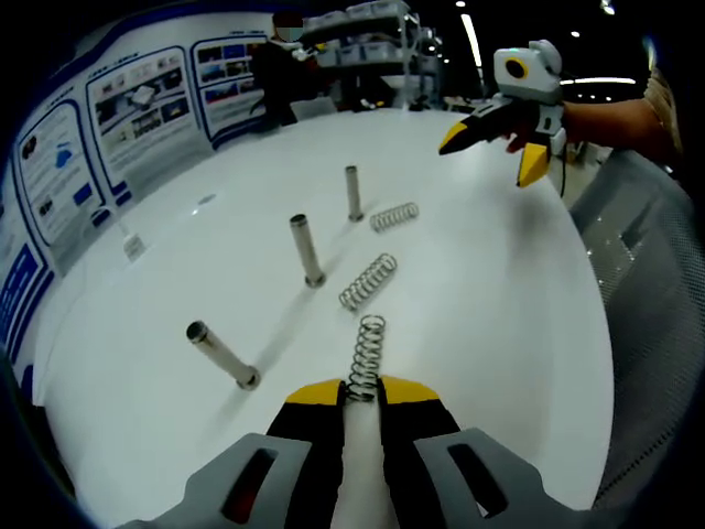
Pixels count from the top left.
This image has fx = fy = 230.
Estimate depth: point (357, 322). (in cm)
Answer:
15.4 cm.
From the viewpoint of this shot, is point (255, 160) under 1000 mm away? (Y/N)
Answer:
Y.
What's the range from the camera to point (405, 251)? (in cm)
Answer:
20.2 cm.
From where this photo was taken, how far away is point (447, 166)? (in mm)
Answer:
359 mm.
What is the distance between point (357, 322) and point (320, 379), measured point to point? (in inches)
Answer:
1.8 in.
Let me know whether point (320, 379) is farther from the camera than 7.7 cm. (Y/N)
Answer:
Y.
